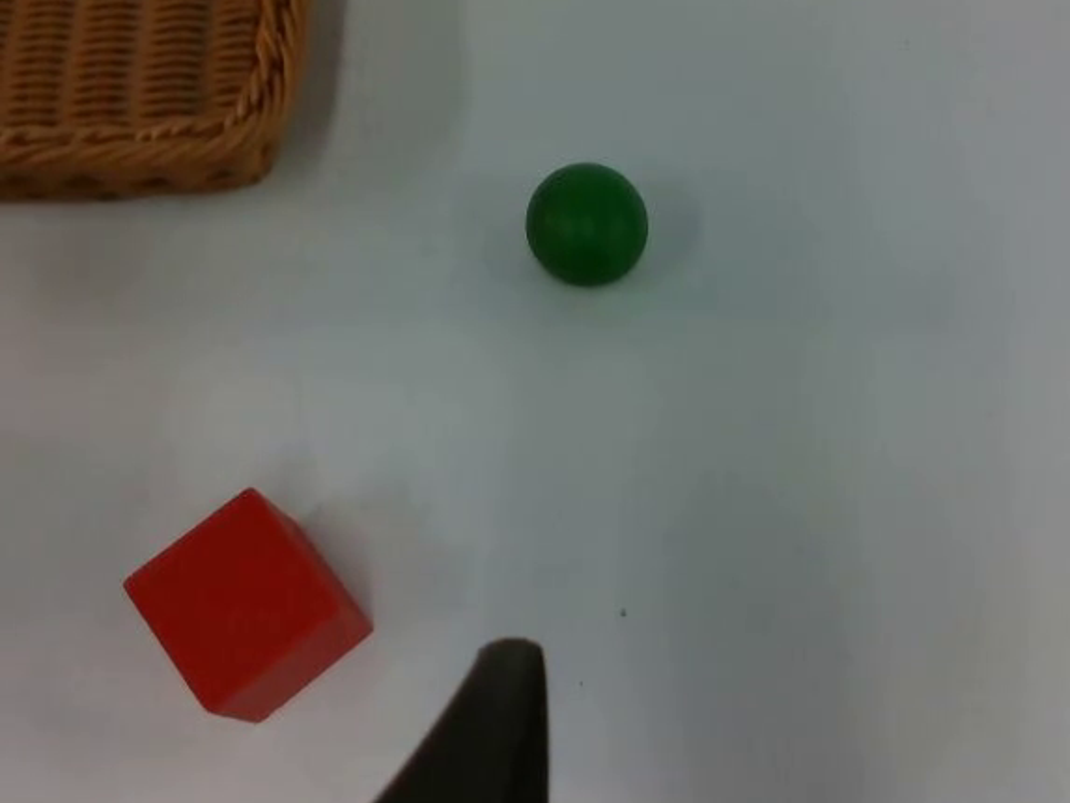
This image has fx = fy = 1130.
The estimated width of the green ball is 4cm.
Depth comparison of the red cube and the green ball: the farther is the green ball.
